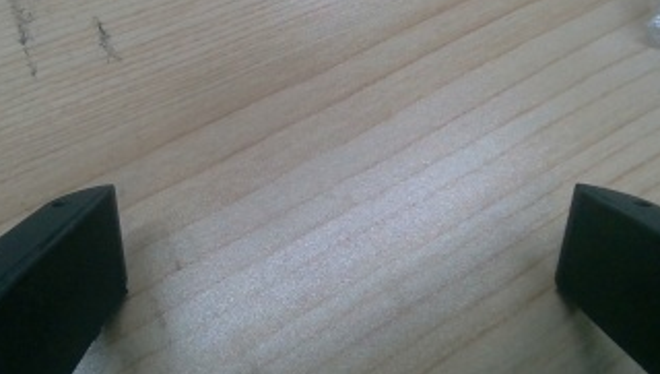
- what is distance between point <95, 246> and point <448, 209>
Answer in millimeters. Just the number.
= 76
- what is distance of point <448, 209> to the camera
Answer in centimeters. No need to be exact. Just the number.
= 11
